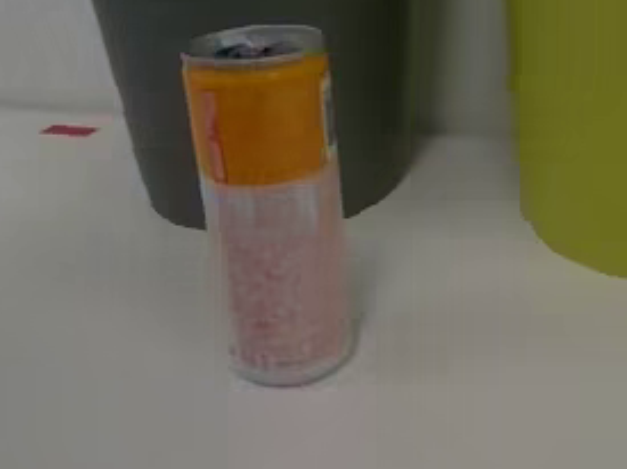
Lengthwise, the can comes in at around 13.8 centimeters.
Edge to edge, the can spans 5.1 centimeters.
